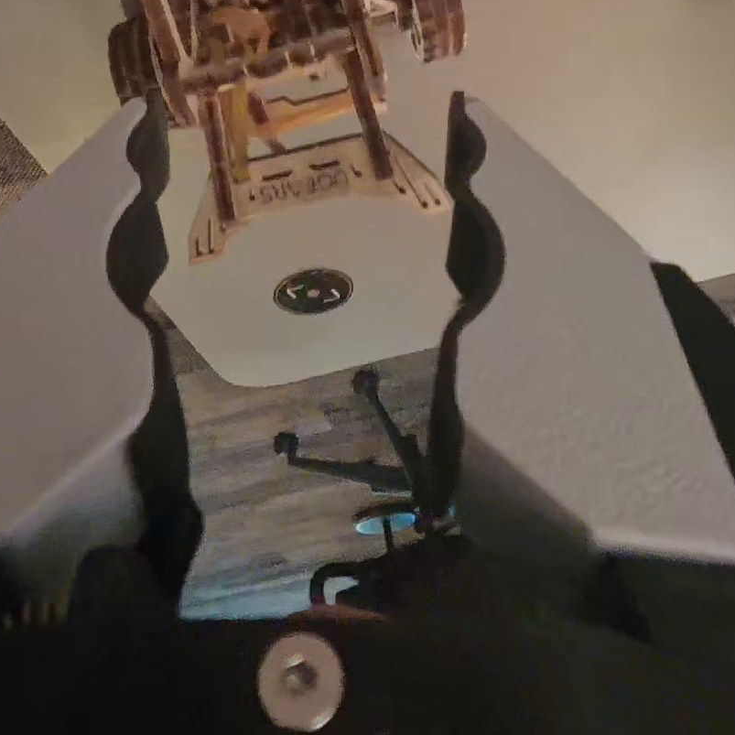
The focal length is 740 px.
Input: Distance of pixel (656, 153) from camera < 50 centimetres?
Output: yep
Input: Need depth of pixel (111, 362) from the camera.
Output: 7.8 centimetres
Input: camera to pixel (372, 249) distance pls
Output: 30.2 centimetres
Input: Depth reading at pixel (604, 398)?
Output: 8.0 centimetres
